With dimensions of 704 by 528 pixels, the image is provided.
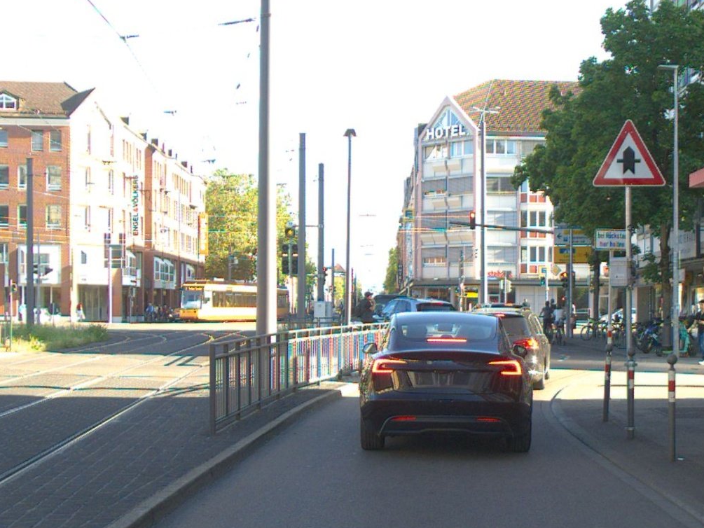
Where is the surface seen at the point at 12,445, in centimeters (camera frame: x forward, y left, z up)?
(1173, 346, -177)

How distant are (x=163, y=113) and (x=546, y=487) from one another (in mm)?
18504

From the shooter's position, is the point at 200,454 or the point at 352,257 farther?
the point at 352,257

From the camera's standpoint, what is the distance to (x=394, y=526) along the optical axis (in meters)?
7.96

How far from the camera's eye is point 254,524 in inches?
315

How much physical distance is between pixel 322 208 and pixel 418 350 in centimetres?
3185

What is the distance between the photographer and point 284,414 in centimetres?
1452

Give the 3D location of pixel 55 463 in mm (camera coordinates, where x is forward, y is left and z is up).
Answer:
(10486, 2709, -1747)

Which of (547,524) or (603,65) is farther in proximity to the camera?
(603,65)

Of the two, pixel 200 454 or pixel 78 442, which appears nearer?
pixel 200 454

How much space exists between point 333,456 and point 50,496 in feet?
11.8

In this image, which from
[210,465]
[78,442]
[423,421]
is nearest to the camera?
[210,465]

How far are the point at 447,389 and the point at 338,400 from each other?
6876mm

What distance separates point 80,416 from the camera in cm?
1473

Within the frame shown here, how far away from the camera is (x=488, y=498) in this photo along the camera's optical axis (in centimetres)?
901

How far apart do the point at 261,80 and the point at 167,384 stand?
5.44 meters

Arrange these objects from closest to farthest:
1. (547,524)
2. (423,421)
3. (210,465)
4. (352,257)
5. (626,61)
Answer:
1. (547,524)
2. (210,465)
3. (423,421)
4. (352,257)
5. (626,61)

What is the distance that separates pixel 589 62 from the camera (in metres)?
36.8

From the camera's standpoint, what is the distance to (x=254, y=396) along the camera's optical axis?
1460 cm

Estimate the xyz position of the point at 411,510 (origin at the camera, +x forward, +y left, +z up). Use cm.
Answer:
(853, -45, -178)

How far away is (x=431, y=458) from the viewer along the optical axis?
11.5 metres

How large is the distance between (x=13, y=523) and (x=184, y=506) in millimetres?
1407

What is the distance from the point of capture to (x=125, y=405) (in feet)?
54.3
